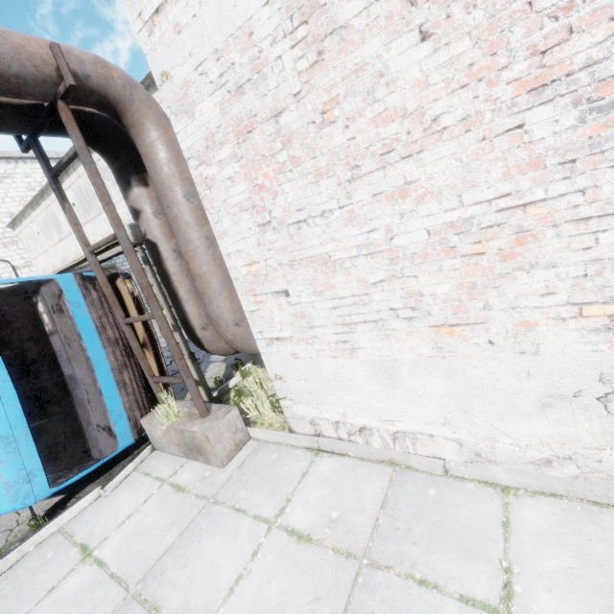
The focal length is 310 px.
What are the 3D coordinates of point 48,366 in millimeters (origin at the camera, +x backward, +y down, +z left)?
(-5301, 1019, 4464)

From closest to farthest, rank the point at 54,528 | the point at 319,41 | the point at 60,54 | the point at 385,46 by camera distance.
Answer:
the point at 385,46
the point at 319,41
the point at 60,54
the point at 54,528

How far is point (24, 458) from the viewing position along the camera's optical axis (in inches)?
150

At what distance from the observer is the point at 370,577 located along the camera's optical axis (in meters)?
2.40

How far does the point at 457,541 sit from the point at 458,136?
3072mm

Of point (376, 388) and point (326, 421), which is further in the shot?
point (326, 421)

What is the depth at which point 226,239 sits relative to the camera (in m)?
3.60

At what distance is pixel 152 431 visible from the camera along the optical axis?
193 inches

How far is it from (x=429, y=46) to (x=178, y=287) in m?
4.46

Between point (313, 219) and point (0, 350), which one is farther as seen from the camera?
point (0, 350)

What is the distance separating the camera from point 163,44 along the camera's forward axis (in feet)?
9.97

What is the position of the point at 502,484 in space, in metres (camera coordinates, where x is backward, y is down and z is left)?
(-2.75, 1.58, -1.75)

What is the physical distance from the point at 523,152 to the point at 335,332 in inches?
84.2

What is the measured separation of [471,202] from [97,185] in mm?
3938

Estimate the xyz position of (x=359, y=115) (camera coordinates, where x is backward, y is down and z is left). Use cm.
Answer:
(-239, -149, -41)

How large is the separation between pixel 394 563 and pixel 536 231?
8.93ft

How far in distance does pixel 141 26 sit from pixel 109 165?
2.16 meters

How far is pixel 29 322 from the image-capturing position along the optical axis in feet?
15.3

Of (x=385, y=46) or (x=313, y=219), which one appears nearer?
(x=385, y=46)

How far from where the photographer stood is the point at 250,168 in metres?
3.07

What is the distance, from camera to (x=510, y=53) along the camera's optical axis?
1850 millimetres

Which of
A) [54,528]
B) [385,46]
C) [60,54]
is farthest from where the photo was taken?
[54,528]

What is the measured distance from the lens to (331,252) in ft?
9.74
